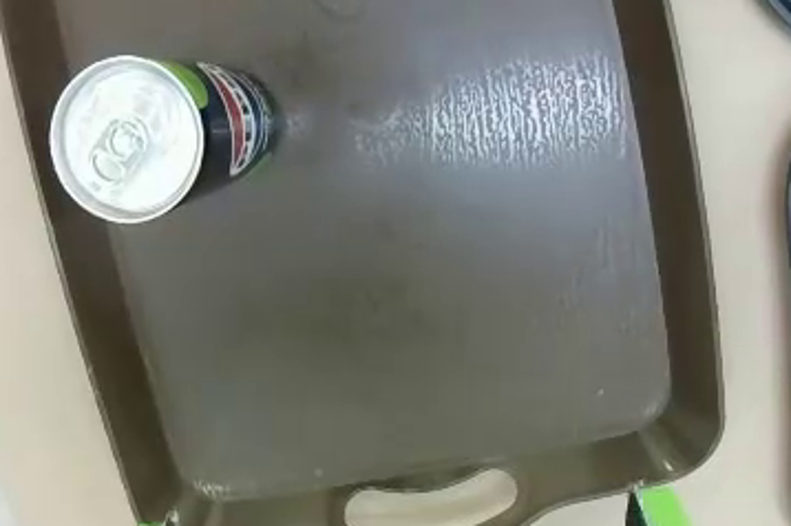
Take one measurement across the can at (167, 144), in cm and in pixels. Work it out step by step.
Real size ≈ 4.9 cm
Edges: (123, 56), (192, 195)
Size in the image = sqrt((192 - 123)^2 + (195 - 56)^2) = 155 px
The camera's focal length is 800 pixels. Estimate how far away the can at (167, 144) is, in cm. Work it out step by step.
Depth = focal length * real size / size in the image = 800 * 4.9 / 155 = 25.3 cm
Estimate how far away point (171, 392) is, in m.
0.387
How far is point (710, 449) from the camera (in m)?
0.342
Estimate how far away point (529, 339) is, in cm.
36.3
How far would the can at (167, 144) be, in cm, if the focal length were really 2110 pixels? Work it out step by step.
Depth = focal length * real size / size in the image = 2110 * 4.9 / 155 = 66.7 cm
